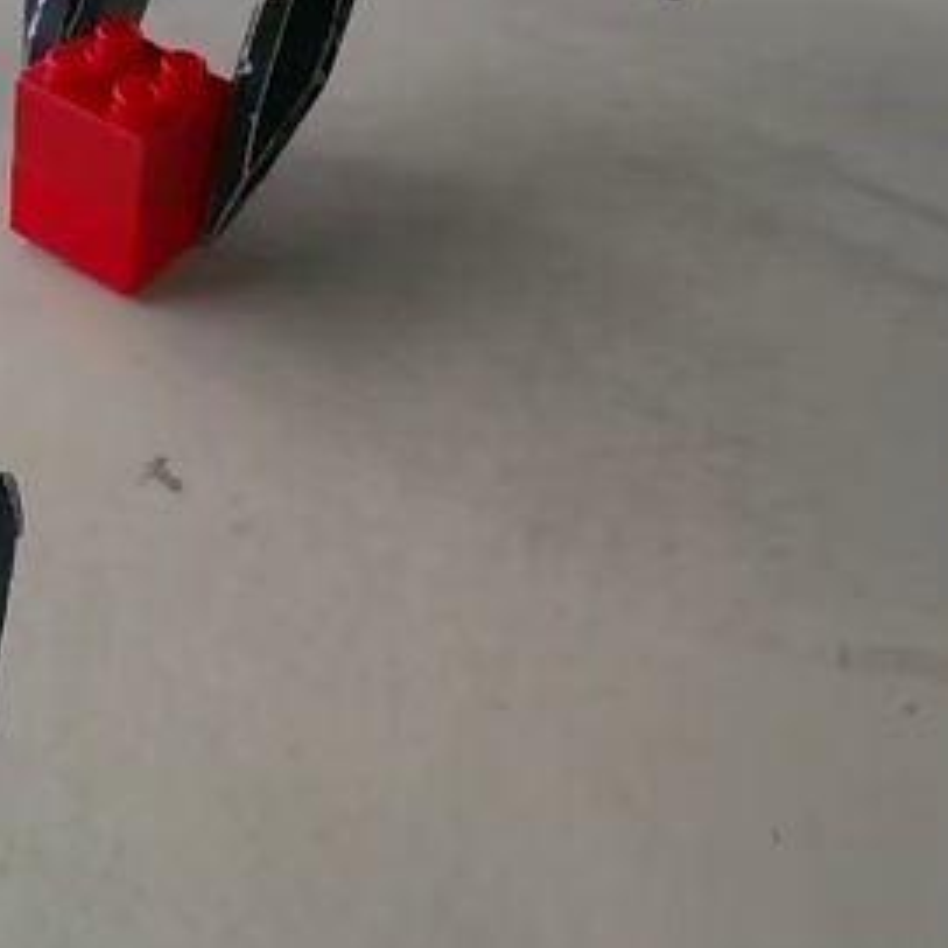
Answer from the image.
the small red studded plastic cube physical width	3.8 centimetres.
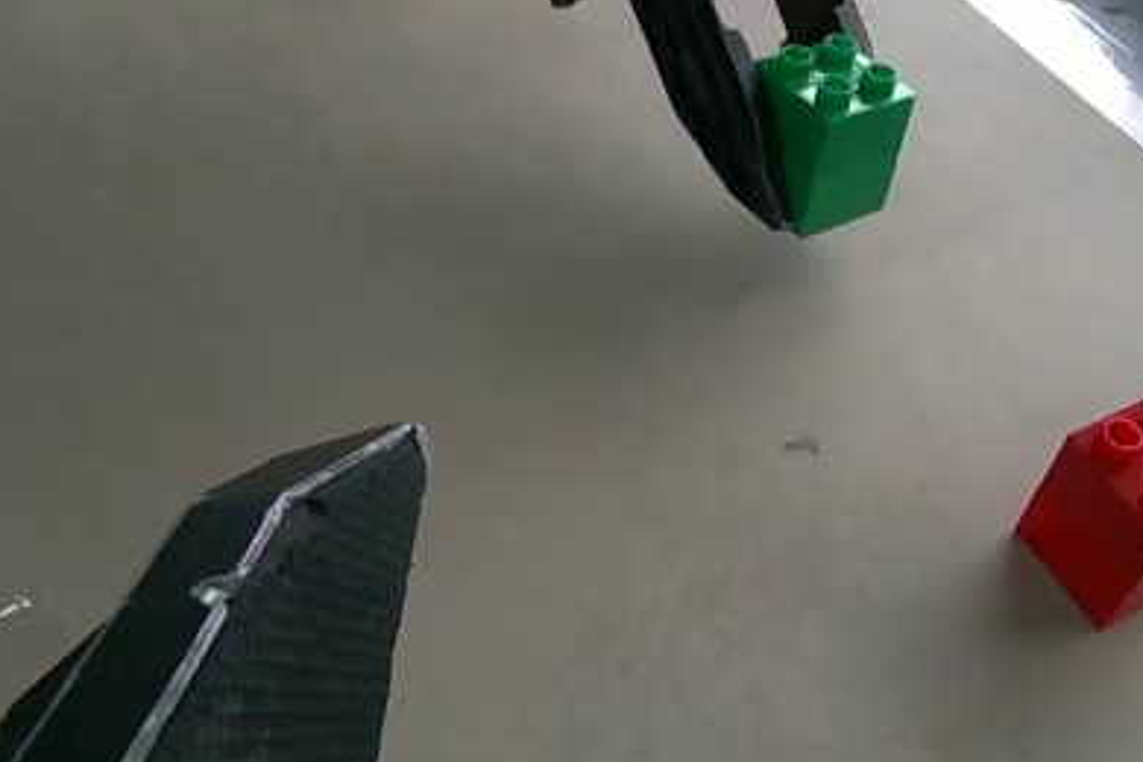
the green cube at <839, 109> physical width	3.5 centimetres.
